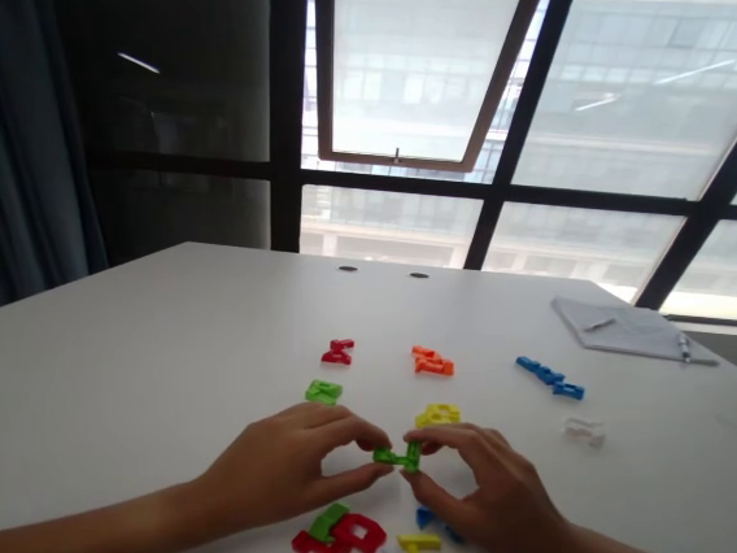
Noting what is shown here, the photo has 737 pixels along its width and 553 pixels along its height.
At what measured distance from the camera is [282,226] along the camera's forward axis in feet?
5.948

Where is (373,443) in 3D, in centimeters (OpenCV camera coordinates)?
(0.4, 16.8, 28.3)

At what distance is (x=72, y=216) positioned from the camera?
170.1 cm

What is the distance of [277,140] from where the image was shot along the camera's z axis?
67.14 inches

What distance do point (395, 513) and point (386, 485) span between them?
0.121ft

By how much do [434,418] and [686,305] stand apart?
207.7 centimetres

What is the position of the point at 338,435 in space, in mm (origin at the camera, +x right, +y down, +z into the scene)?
(-21, 149, 263)

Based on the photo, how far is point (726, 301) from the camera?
201.6 cm

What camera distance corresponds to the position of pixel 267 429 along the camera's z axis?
0.265 m

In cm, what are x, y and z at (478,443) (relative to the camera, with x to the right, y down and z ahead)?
(7.5, 15.1, 25.6)

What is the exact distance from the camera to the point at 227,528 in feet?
0.707

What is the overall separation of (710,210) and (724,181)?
14.0cm

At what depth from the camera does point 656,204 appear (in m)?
1.786

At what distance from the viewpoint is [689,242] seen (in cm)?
182.4

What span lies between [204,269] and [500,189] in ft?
3.918

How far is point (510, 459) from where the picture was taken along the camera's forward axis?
25.8 centimetres
